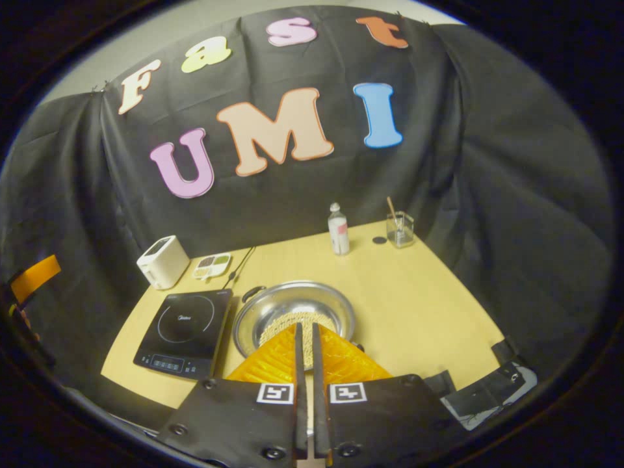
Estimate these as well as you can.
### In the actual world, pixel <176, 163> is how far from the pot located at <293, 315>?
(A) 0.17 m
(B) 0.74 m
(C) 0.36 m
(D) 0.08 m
(B) 0.74 m

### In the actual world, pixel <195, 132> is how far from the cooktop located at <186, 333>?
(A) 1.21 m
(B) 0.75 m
(B) 0.75 m

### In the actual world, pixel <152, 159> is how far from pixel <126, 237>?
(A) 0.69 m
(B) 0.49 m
(B) 0.49 m

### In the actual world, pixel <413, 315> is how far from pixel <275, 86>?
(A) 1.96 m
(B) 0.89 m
(B) 0.89 m

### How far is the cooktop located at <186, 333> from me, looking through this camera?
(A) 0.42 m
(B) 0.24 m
(A) 0.42 m

